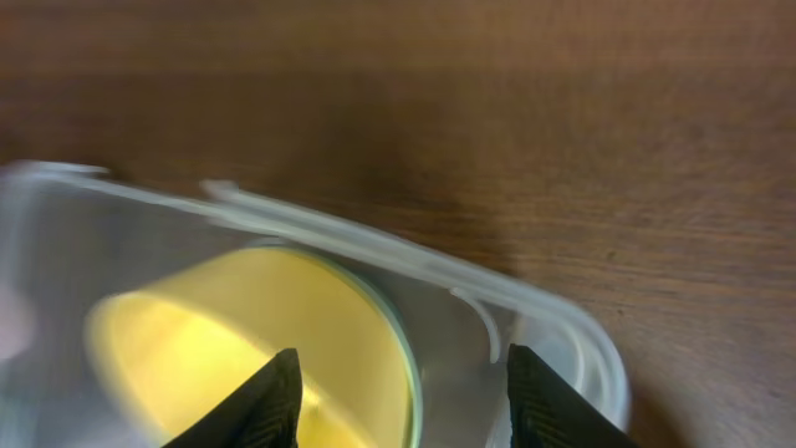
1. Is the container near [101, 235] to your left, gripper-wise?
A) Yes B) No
A
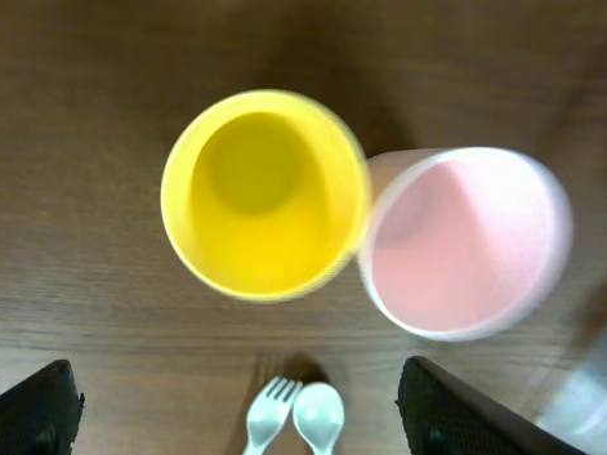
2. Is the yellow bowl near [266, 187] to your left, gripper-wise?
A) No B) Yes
A
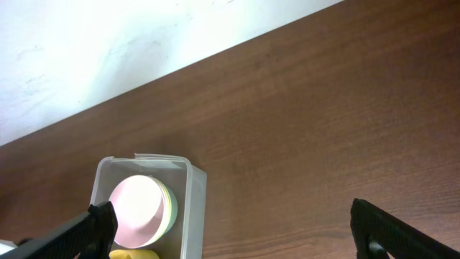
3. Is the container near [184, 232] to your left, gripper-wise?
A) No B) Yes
B
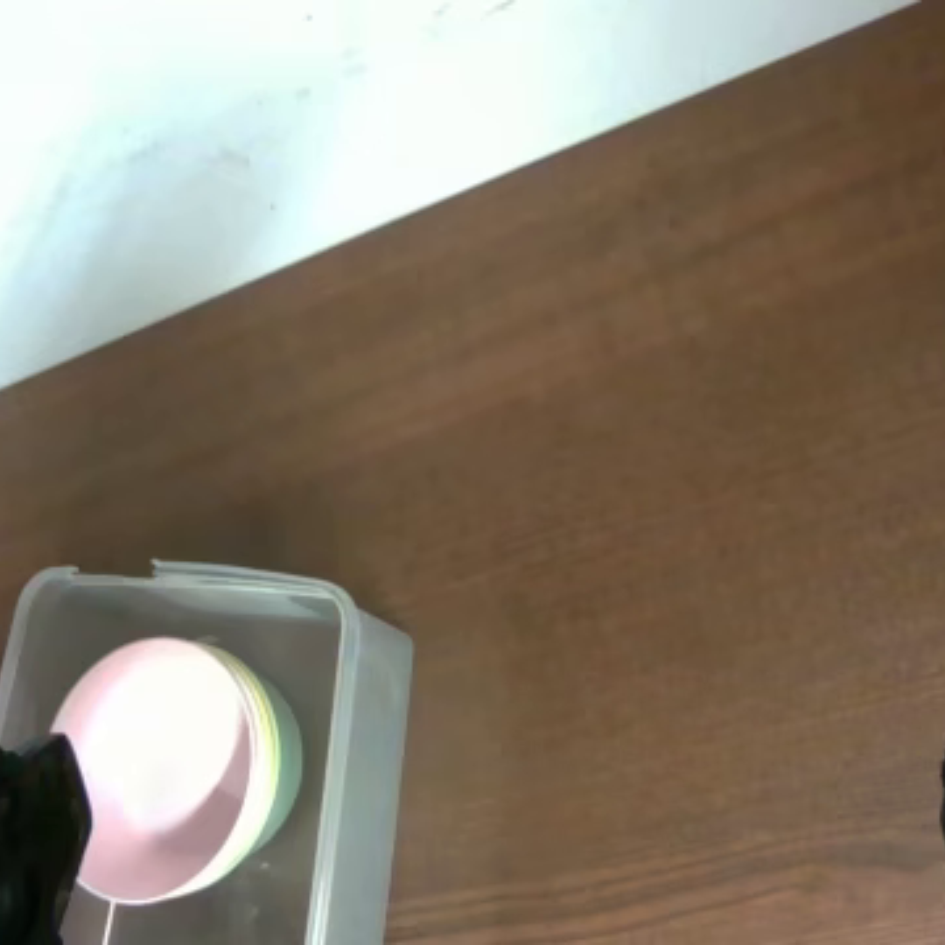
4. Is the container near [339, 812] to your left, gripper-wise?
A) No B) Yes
B
